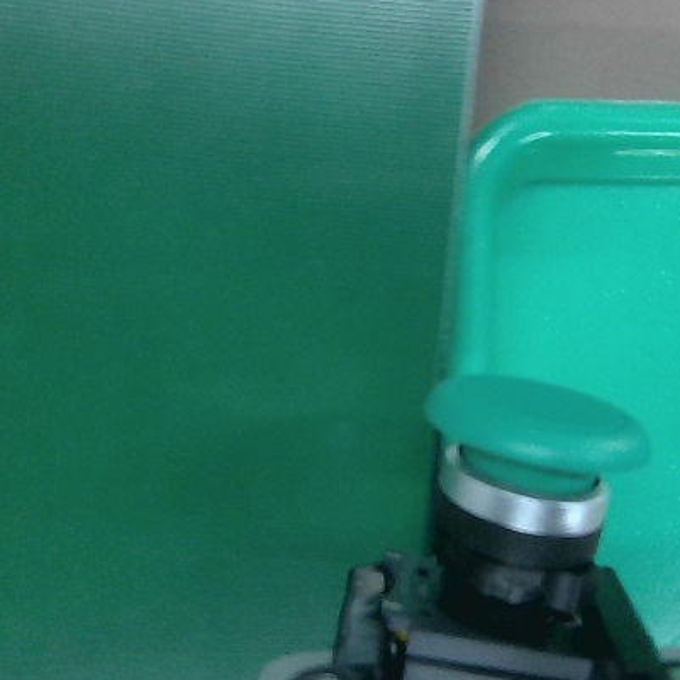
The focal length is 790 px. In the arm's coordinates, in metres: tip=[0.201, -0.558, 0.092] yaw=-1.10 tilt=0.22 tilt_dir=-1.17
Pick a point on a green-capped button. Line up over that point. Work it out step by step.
Green-capped button: at (543, 440)
Spot straight below the gripper: (482, 614)
Error right in the image ≈ 0.010 m
Error up in the image ≈ 0.037 m
Image right, in the arm's axes = (cos(yaw), sin(yaw)) = (cos(-1.10), sin(-1.10)) = (0.454, -0.891)
Image up, in the arm's axes = (-sin(yaw), cos(yaw)) = (0.891, 0.454)
Move = error right × image right + error up × image up = 0.010 × (0.454, -0.891) + 0.037 × (0.891, 0.454) = (0.038, 0.008) m
Goal = tip + move = (0.201, -0.558) + (0.038, 0.008) = (0.239, -0.550) m
Length of the move = √(0.038² + 0.008²) = 0.039 m
Lined up before the move (within 0.02 m)? 0.039 ≥ 0.02, so no
